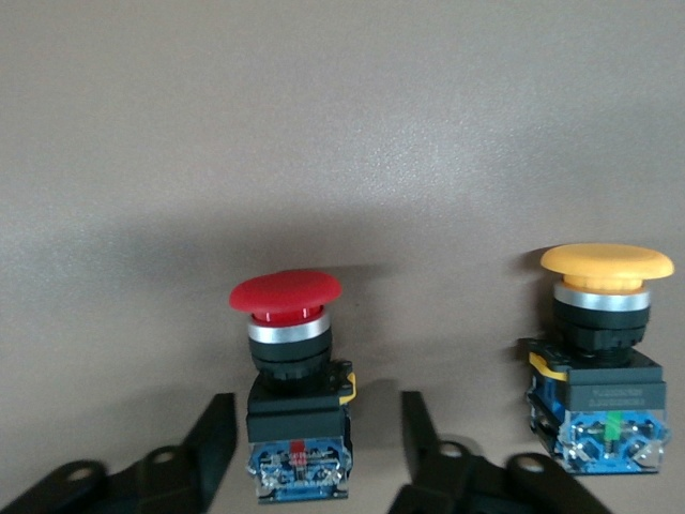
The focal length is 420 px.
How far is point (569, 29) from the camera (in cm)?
14.9
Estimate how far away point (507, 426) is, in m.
0.170
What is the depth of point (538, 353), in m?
0.151
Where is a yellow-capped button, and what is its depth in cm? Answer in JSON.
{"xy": [593, 267], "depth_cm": 13.9}
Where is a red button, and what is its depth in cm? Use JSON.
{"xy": [284, 299], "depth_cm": 13.9}
